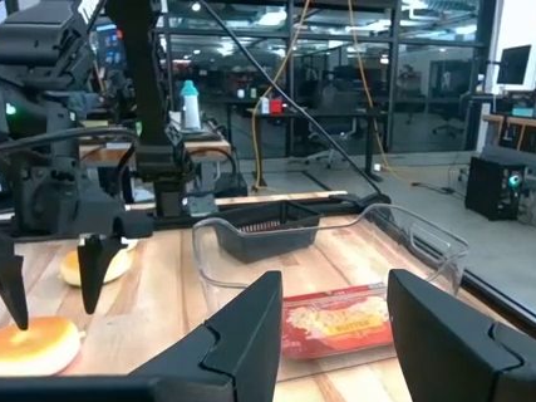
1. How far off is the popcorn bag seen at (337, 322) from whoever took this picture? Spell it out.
forty-one centimetres
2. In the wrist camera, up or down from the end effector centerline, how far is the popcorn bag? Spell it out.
eighteen centimetres down
